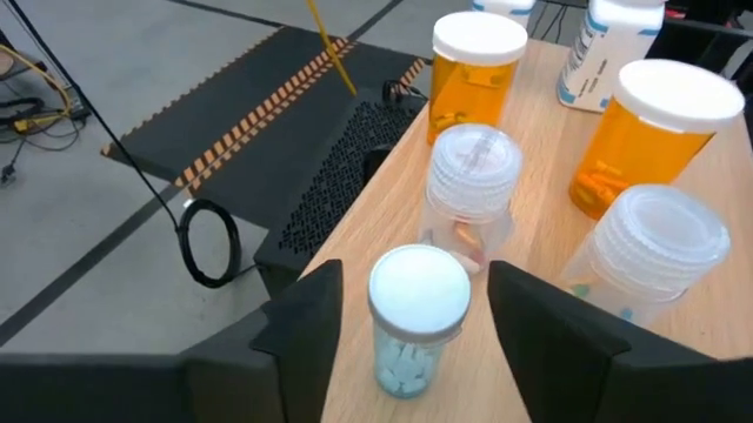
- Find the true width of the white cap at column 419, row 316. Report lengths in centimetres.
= 2.6
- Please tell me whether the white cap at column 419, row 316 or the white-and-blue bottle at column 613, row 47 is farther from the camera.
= white-and-blue bottle
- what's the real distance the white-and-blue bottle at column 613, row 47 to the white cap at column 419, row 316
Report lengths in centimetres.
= 21.4
